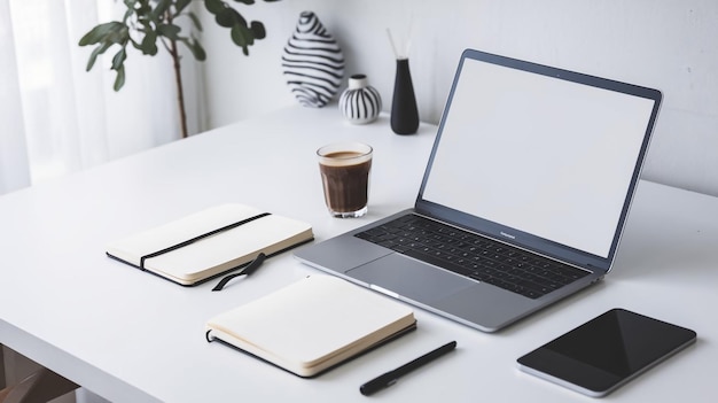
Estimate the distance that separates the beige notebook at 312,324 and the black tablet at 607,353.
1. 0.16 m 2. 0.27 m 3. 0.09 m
2
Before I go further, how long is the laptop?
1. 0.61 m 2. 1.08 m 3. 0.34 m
3
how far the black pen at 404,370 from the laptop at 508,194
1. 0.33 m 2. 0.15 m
1
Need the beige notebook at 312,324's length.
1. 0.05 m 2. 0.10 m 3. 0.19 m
3
